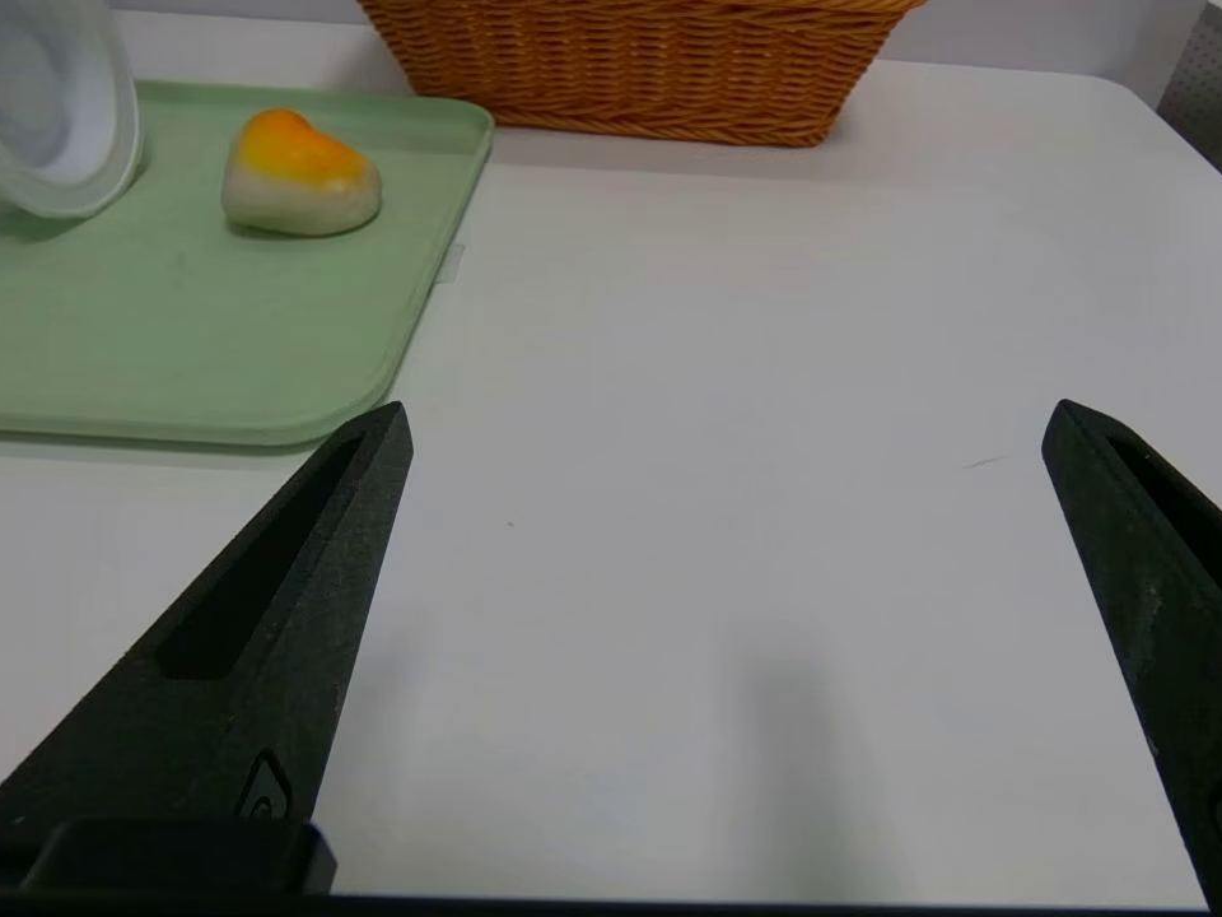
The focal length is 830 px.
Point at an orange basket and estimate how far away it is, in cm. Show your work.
Pixel: (647, 64)
Opposite edges: (405, 73), (862, 73)
Apparent size = 862 − 405 = 457 px
Physical size ≈ 23.6 cm
Depth = focal length × physical size / apparent size = 830 × 23.6 / 457 = 42.9 cm
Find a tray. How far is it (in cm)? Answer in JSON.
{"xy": [124, 345], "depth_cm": 29.0}
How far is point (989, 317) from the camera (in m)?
0.334
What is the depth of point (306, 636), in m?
0.084
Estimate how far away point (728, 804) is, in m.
0.183
